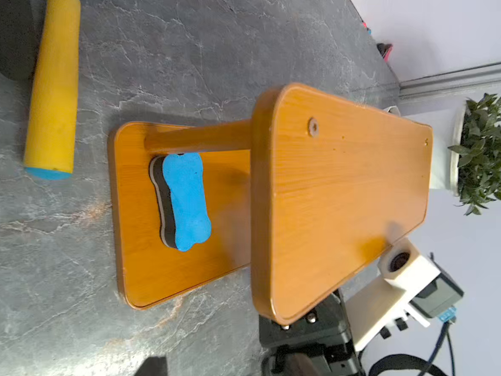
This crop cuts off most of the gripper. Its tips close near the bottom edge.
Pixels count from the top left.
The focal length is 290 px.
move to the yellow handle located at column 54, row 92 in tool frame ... left by 0.093 metres / up by 0.070 metres / forward by 0.109 metres
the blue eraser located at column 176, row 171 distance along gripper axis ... 0.142 metres
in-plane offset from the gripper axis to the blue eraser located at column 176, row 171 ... left by 0.033 metres / up by 0.015 metres
